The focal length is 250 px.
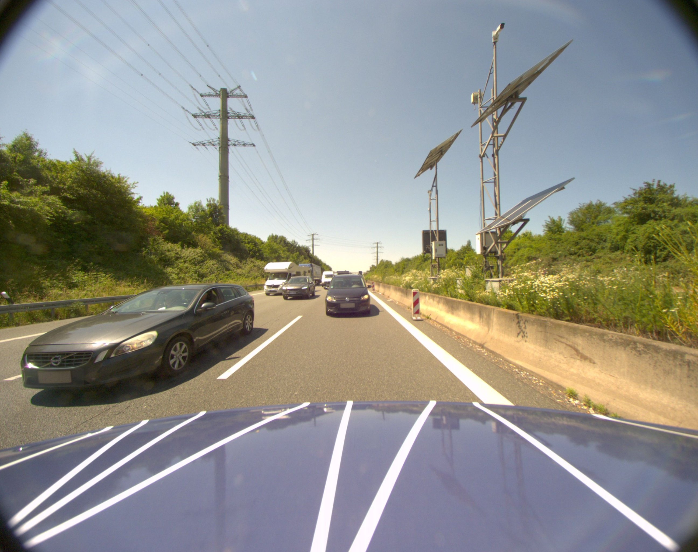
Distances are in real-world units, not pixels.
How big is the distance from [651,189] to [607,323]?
35181mm

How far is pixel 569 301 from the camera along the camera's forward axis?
3800 mm

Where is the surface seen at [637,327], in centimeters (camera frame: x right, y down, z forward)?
(350, 59, 299)

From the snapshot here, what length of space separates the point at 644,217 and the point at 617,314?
3269 centimetres

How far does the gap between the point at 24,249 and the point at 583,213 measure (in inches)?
2163

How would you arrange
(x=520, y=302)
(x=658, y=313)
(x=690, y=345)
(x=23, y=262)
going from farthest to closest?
1. (x=23, y=262)
2. (x=520, y=302)
3. (x=658, y=313)
4. (x=690, y=345)

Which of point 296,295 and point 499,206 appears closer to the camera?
point 499,206

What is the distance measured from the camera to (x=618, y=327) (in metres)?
3.13

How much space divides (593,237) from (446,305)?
111 ft

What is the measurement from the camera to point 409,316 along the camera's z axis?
9.79 m

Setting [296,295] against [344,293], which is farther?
[296,295]

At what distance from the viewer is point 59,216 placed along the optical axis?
16.3 m

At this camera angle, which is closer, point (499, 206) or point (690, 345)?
point (690, 345)

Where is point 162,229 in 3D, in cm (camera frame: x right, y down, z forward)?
(-2338, -612, 3049)

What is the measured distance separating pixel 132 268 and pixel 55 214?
566 cm

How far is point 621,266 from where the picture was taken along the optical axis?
71.5ft

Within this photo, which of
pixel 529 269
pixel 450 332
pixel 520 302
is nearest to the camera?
pixel 520 302

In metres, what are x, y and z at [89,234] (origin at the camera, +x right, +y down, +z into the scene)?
(-19.63, -3.35, 18.40)

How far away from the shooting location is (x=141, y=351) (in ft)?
11.3

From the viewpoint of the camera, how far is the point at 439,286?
32.1 ft

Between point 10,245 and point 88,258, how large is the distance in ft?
12.7

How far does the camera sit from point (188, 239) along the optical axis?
3262cm

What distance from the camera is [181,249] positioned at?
102 ft
